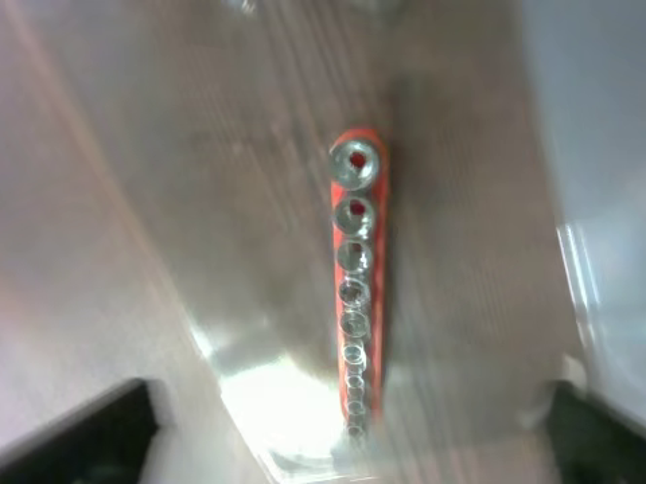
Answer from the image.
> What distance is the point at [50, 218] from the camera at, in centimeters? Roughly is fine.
About 20 cm.
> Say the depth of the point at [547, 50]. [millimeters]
About 140 mm.
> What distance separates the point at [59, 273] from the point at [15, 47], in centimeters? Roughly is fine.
About 10 cm.
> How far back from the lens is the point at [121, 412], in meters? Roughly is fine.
About 0.08 m.
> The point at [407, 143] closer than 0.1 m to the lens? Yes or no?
No.
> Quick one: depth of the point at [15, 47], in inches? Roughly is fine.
About 7 in.
